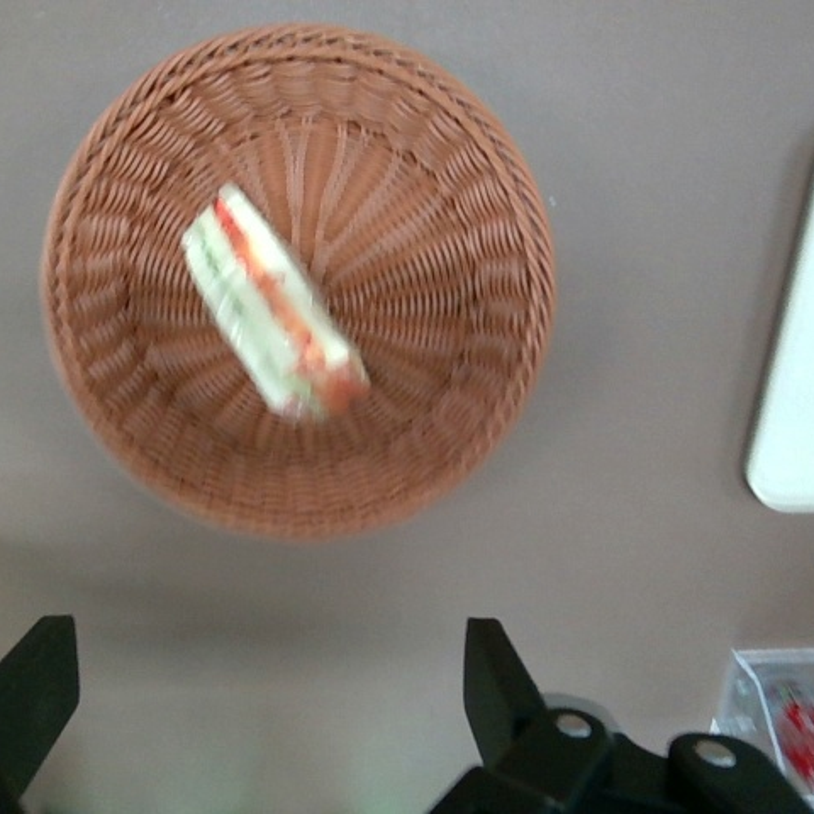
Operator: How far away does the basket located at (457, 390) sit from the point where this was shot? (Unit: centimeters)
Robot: Roughly 42.6 centimeters.
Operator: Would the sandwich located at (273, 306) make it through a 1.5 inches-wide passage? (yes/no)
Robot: No.
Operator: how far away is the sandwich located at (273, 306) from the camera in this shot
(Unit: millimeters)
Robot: Roughly 329 millimeters.
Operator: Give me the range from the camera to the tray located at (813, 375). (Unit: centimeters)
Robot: Roughly 44.2 centimeters.
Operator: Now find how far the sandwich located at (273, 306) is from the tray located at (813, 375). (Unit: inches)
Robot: Roughly 14.8 inches.
